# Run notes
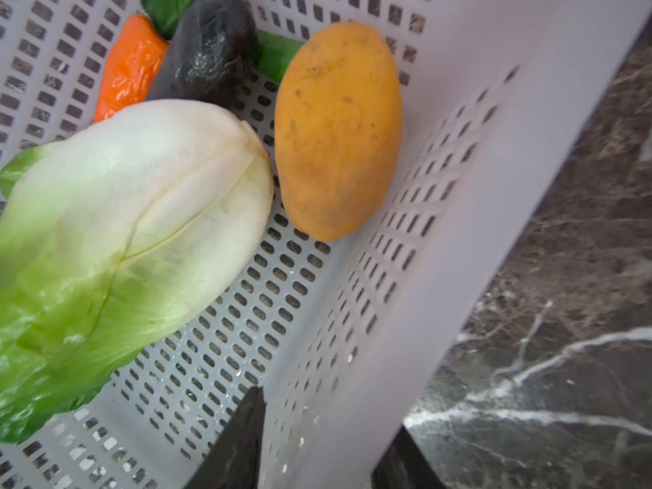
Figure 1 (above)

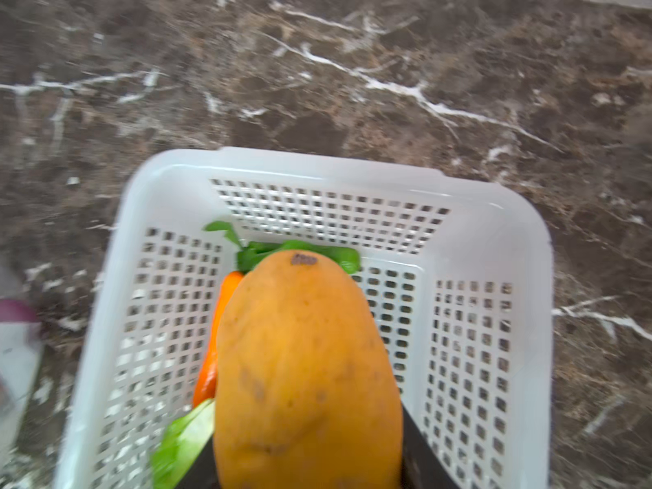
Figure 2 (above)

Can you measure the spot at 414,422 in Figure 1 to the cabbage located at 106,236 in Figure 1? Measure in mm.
181 mm.
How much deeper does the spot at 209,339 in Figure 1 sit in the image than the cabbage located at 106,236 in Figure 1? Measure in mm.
87 mm.
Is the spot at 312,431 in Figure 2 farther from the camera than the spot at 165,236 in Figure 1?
No.
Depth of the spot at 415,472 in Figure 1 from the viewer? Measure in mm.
60 mm.
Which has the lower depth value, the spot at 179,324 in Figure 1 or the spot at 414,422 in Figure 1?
The spot at 179,324 in Figure 1.
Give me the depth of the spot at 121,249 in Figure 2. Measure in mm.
174 mm.
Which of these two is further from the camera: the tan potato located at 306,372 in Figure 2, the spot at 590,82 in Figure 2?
The spot at 590,82 in Figure 2.
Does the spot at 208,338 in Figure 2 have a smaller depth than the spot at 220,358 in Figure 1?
No.
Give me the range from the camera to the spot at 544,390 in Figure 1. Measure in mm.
153 mm.
